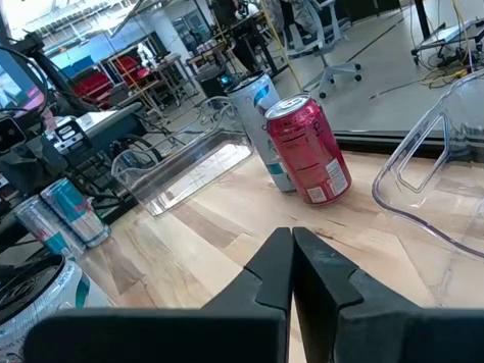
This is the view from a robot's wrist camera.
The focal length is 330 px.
lateral/vertical alignment correction for the grey-white can located at (53, 287)
A rough figure will do. Say it as you would aloud.
Five inches to the left and two inches down
Whether the red can located at (300, 133) is to the gripper's right. Return a boolean.
True
how far do I still have to push forward to be even with the grey-white can located at (53, 287)
A rough figure will do. Say it as you would aloud.
Two inches
